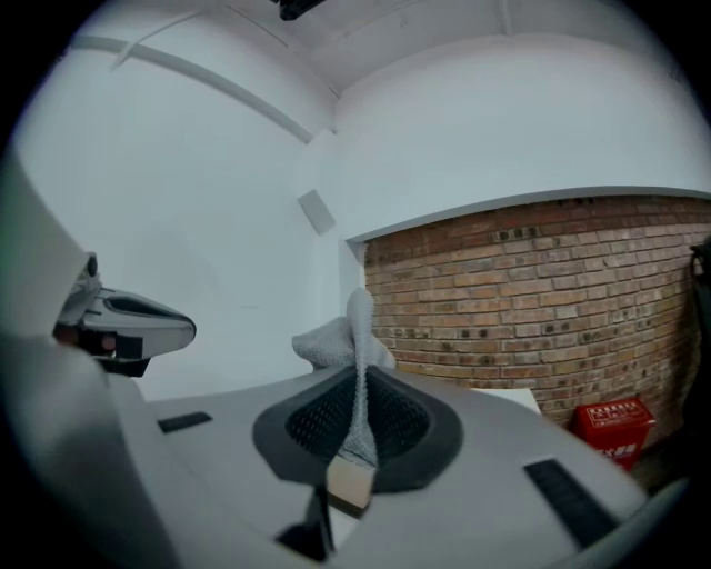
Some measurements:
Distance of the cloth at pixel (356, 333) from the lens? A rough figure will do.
11 centimeters.

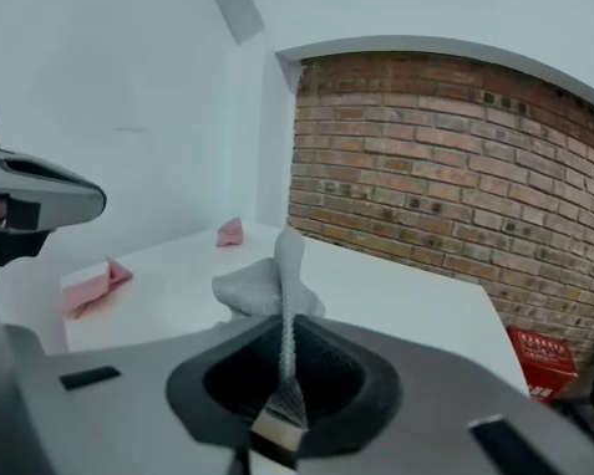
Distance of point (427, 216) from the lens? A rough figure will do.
59 centimeters.

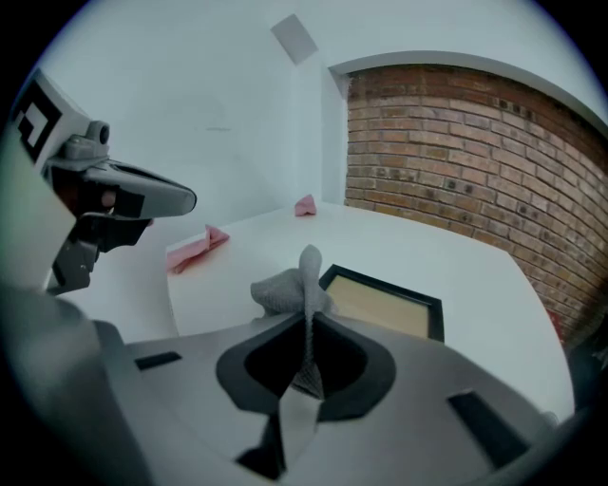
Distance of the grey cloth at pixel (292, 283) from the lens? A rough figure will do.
12 centimeters.

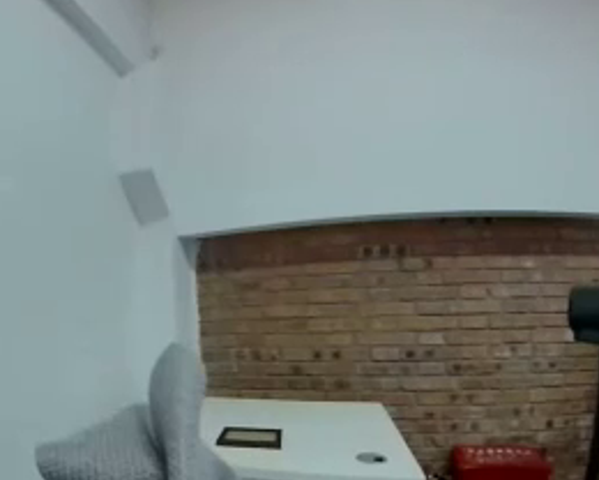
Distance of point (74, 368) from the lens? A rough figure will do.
78 centimeters.

